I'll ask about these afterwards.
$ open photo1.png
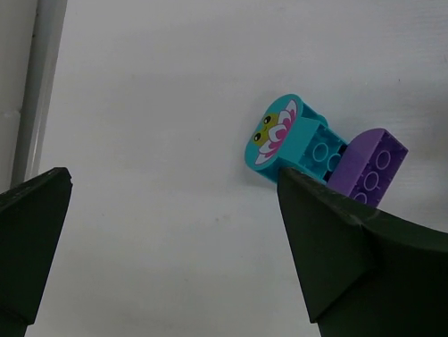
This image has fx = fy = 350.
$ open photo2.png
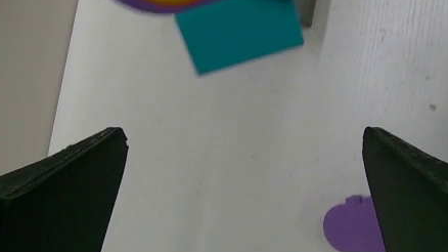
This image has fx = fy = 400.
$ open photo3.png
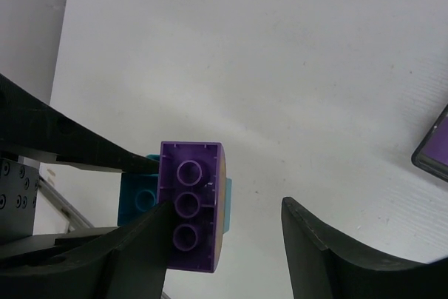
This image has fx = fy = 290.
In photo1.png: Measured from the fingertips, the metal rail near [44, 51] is 14 inches away.
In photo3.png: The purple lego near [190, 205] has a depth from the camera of 6 inches.
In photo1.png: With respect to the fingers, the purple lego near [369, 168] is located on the right.
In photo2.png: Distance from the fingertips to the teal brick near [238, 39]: 2 inches.
